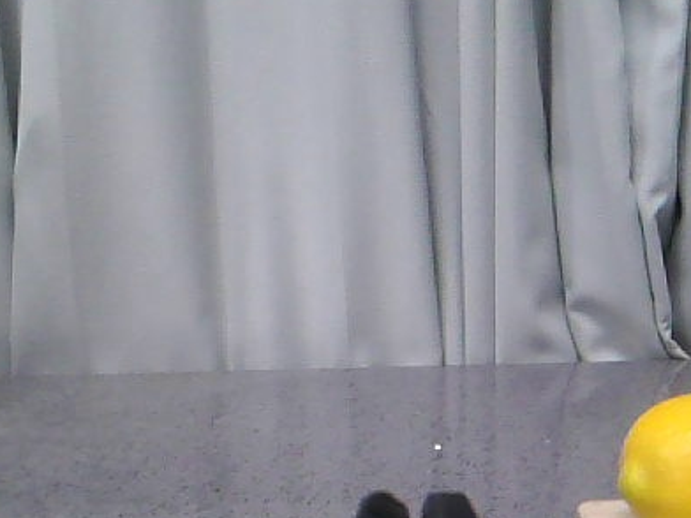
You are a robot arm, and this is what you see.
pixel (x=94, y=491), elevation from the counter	0.0 cm
